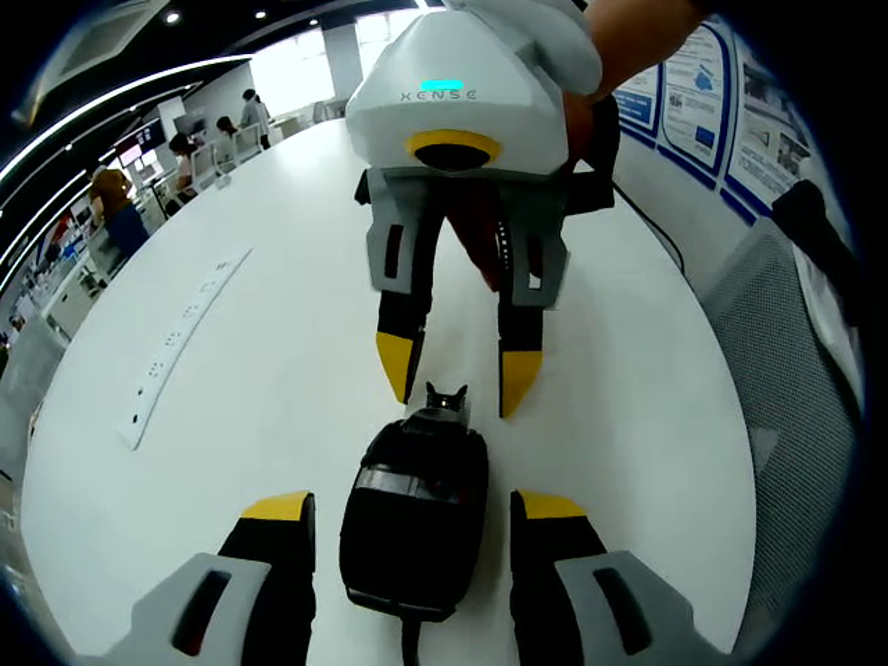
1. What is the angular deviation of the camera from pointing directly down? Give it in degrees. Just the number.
40
